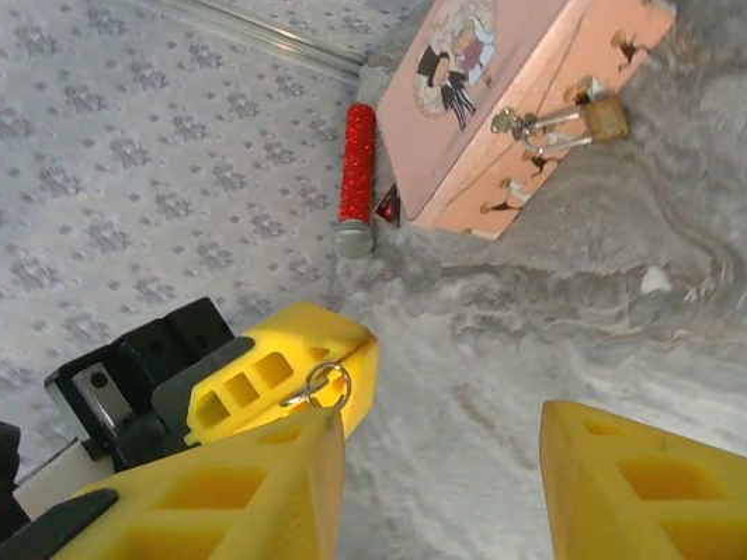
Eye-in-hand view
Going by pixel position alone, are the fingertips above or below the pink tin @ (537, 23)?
In the photo, the fingertips are below the pink tin @ (537, 23).
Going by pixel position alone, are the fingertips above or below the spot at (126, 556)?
The fingertips appear above the spot at (126, 556) in the photo.
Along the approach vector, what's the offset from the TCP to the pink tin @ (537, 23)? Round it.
The pink tin @ (537, 23) is 0.32 metres ahead.
